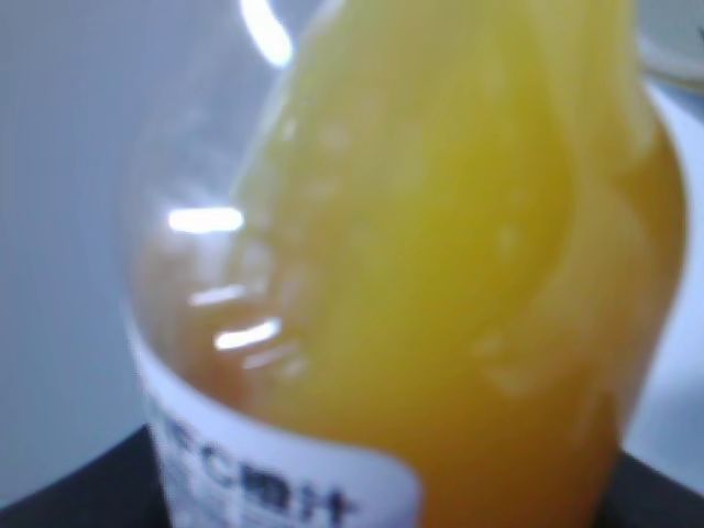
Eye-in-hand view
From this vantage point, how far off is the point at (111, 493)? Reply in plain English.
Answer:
The point at (111, 493) appears at a camera distance of 6.7cm.
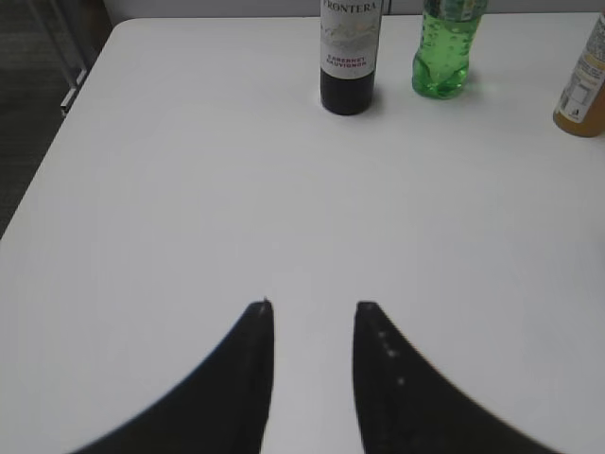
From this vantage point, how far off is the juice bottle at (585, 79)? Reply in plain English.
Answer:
The juice bottle at (585, 79) appears at a camera distance of 48.2cm.
